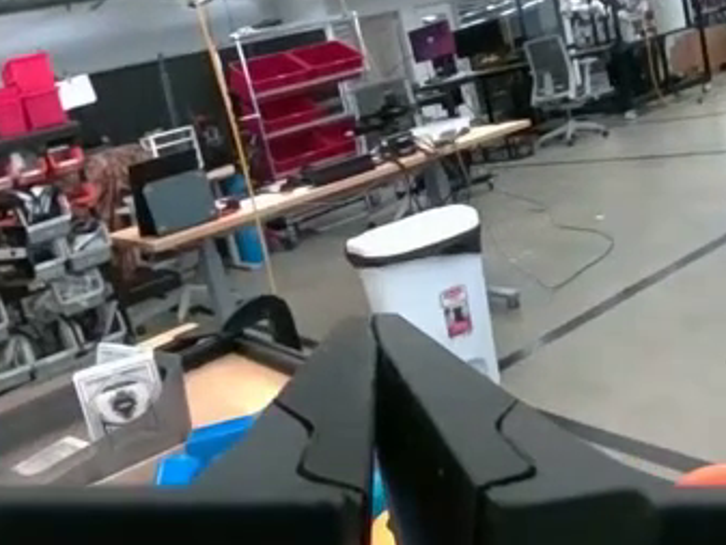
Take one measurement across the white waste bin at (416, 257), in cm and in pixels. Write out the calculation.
True size: about 38.1 cm
Edges: (372, 306), (485, 291)
Size in pixels = sqrt((485 - 372)^2 + (306 - 291)^2) = 114 px
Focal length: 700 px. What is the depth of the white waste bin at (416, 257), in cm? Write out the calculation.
Distance = focal length * true size / size in pixels = 700 * 38.1 / 114 = 233.9 cm
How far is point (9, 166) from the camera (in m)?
2.261
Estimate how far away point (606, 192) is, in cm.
433.3
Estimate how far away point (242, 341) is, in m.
0.811
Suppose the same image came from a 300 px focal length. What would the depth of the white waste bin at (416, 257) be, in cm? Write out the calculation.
Distance = focal length * true size / size in pixels = 300 * 38.1 / 114 = 100.3 cm
